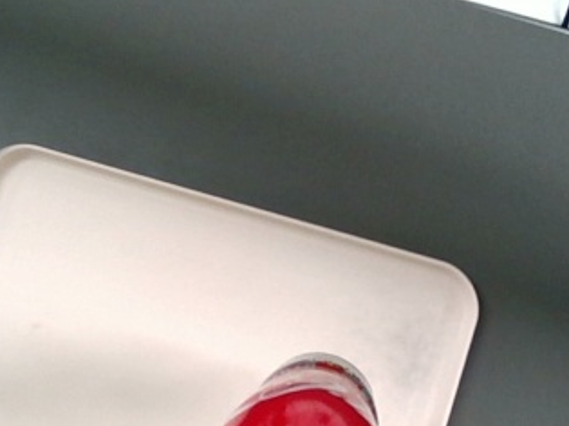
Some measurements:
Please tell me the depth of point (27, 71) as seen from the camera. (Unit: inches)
~21.8 inches
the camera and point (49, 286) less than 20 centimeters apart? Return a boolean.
false
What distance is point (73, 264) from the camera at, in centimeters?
~52.4 centimeters
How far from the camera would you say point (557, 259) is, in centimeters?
~48.5 centimeters
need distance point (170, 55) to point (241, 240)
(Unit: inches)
~5.9 inches
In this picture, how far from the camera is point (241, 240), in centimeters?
~51.2 centimeters
